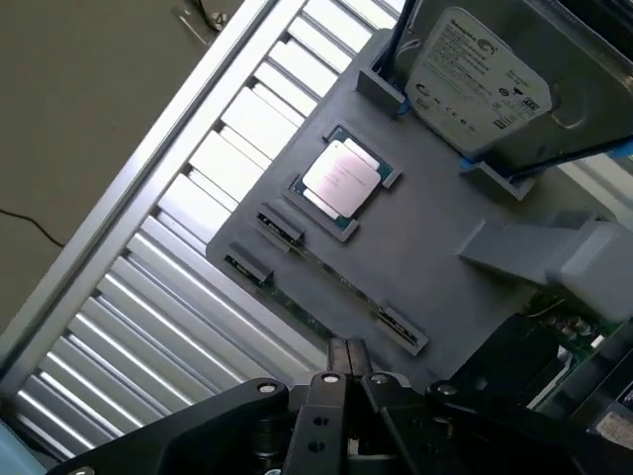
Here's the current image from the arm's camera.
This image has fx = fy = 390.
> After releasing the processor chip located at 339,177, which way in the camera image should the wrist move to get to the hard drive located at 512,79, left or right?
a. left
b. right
b.
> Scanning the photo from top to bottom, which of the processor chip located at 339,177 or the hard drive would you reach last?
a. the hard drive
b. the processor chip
b.
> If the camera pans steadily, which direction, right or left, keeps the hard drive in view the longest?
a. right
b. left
a.
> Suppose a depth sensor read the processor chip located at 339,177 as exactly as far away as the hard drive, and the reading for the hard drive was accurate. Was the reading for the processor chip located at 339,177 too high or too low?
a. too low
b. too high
a.
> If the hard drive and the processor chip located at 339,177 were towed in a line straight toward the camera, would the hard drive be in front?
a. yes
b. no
a.
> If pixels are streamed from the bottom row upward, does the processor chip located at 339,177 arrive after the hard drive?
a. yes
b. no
b.
